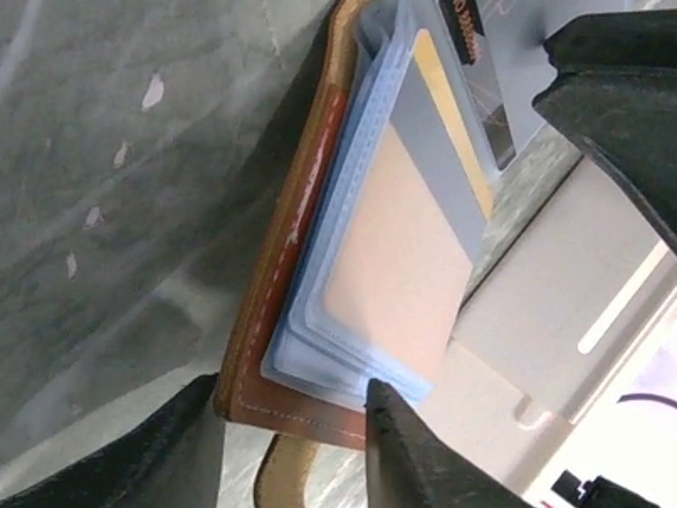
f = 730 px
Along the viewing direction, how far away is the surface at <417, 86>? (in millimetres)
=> about 138 millimetres
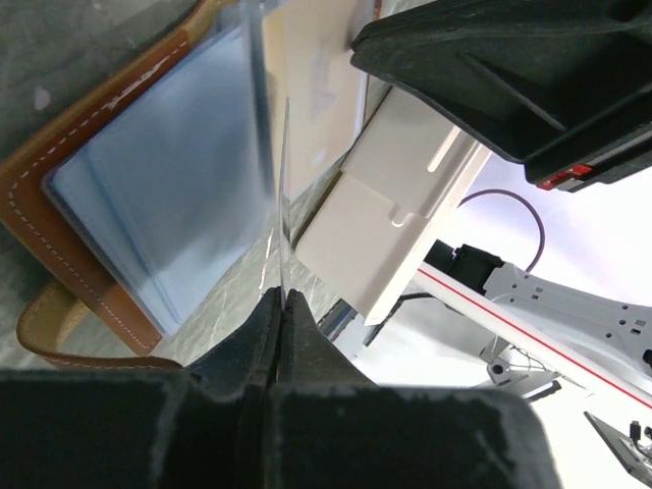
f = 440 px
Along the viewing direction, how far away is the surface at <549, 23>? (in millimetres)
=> about 131 millimetres
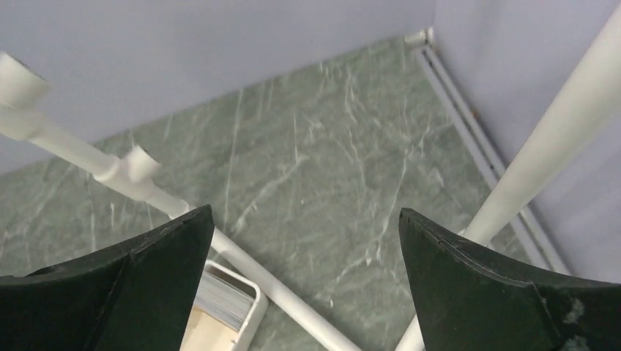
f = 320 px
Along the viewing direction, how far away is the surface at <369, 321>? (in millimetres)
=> about 407 millimetres
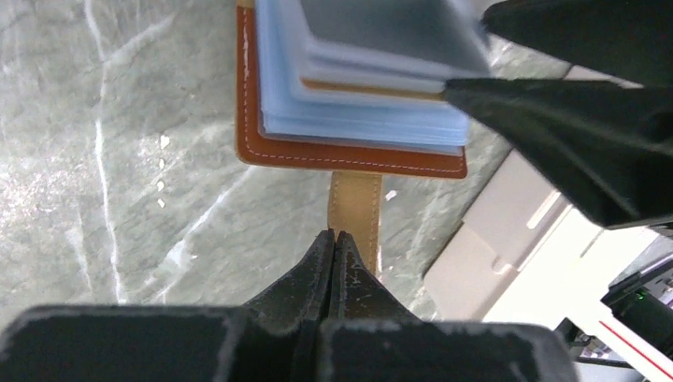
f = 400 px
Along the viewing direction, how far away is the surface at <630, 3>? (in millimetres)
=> about 122 millimetres
